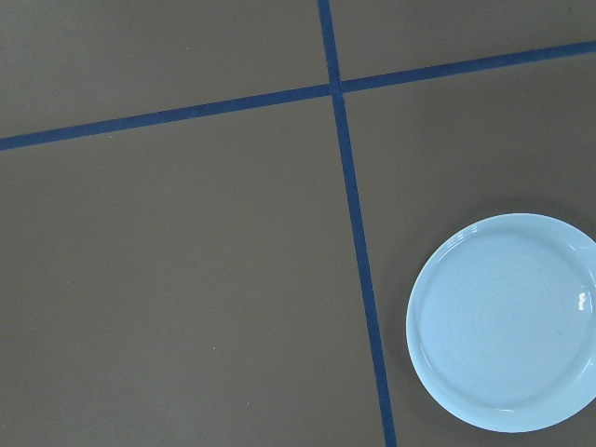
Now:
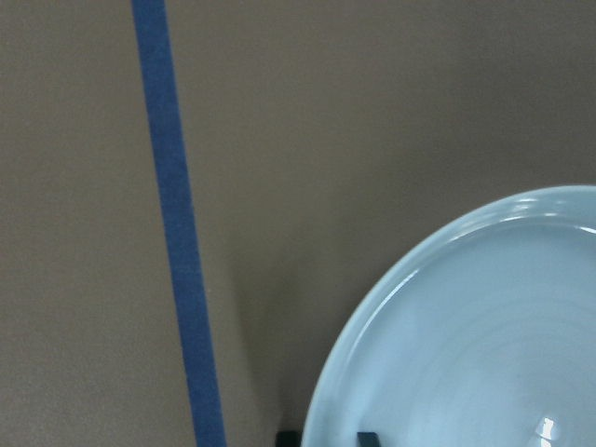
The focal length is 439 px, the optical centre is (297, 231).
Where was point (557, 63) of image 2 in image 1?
[513, 160]
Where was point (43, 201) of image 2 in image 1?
[308, 229]
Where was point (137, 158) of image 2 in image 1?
[341, 211]
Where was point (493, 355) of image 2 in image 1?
[489, 285]
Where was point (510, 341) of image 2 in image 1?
[497, 279]
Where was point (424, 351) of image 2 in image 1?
[458, 284]
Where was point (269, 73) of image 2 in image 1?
[389, 175]
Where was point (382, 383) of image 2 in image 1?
[440, 297]
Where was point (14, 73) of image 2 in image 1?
[297, 183]
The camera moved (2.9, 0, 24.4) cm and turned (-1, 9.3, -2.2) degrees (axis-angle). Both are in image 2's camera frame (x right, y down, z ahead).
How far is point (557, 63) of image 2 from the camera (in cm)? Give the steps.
In image 1: (513, 160)
Lens distortion: small
Corrected for the turn = (513, 160) rotated by (1, -9.3, 2.2) degrees = (433, 163)
Shift in x = 433 - 557 = -124 px
Pixels from centre = 433 - 297 = 136 px
Depth = (focal length × move right - pixels from centre × move ahead) / shift = (439 × 2.9 - 136 × 24.4) / (-124) = (1273.1 - 3318.4) / (-124) = -2045.3 / (-124) = 16.5 cm
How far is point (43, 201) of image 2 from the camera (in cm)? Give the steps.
In image 1: (308, 229)
Lens distortion: small
Corrected for the turn = (308, 229) rotated by (1, -9.3, 2.2) degrees = (237, 220)
Shift in x = 237 - 43 = 194 px
Pixels from centre = 237 - 297 = -60 px
Depth = (focal length × move right - pixels from centre × move ahead) / shift = (439 × 2.9 - (-60) × 24.4) / 194 = (1273.1 - (-1464)) / 194 = 2737.1 / 194 = 14.1 cm
